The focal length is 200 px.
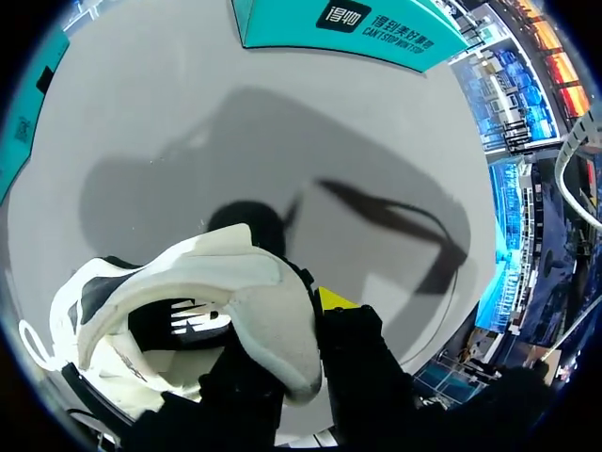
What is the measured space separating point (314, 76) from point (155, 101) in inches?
7.46

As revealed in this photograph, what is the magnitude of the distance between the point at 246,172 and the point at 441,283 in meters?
0.357

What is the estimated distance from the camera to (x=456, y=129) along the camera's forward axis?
0.323m

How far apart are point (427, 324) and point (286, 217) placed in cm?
32.1

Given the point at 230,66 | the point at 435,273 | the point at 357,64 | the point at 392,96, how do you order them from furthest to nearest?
the point at 435,273, the point at 392,96, the point at 357,64, the point at 230,66

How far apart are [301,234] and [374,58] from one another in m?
0.314

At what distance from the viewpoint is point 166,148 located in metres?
0.150

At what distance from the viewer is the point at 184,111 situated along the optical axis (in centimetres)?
15.5

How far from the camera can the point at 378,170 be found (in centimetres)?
23.0

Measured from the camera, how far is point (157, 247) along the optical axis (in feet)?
0.483

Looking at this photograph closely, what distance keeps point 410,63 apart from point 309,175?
320 millimetres

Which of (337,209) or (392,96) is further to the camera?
(392,96)

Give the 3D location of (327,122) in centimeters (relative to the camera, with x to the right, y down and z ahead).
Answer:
(2.5, -10.6, 20.8)

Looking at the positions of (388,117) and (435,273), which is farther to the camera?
(435,273)

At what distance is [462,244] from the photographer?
311mm

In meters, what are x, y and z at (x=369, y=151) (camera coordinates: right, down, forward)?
(0.078, -0.080, 0.226)

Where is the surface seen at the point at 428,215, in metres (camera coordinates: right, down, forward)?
(0.189, -0.002, 0.266)

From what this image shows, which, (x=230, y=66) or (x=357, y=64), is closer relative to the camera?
(x=230, y=66)

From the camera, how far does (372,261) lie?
0.738 feet

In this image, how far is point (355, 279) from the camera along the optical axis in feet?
0.710

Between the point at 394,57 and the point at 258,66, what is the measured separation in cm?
24.1

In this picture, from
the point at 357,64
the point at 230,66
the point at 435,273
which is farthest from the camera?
the point at 435,273

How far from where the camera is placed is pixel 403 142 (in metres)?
0.250
